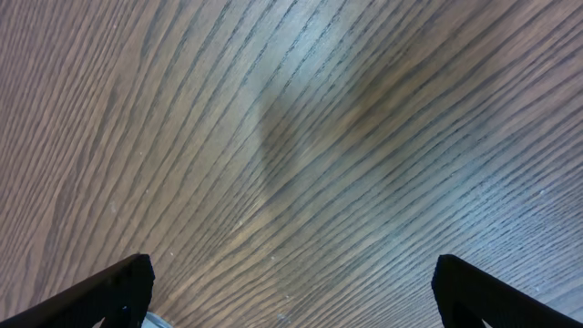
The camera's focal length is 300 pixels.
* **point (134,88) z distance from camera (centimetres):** 18.6
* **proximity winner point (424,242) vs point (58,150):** point (424,242)
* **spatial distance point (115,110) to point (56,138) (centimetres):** 5.9
